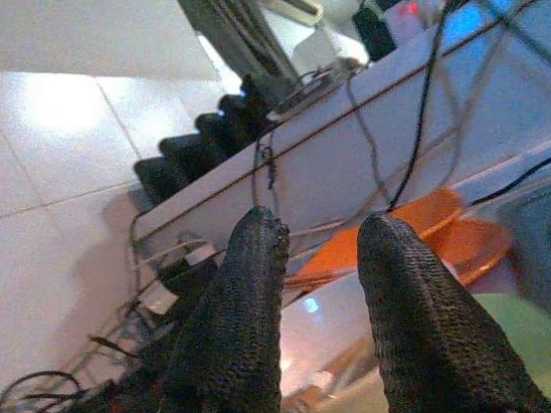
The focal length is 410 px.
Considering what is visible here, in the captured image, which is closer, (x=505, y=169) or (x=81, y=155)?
(x=505, y=169)

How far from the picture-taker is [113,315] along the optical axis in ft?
2.317

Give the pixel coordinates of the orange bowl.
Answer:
(427, 212)

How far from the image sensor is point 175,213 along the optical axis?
74.0 cm

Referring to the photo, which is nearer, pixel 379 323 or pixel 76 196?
pixel 379 323

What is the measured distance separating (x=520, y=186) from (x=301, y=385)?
1.247ft

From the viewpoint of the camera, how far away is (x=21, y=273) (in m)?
0.622

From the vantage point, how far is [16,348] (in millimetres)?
572

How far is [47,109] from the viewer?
2.558 ft

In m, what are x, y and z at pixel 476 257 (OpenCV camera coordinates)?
(0.178, 0.045, 0.352)

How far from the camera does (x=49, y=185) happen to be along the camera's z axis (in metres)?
0.718

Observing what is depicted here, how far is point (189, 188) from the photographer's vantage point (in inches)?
27.68

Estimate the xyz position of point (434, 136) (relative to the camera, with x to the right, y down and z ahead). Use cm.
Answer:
(20.1, -8.9, 50.4)

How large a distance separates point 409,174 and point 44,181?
0.609m

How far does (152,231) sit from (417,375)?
75.8cm

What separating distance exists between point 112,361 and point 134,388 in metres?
0.206

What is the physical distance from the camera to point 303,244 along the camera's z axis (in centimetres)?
63.3

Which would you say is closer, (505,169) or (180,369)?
(180,369)
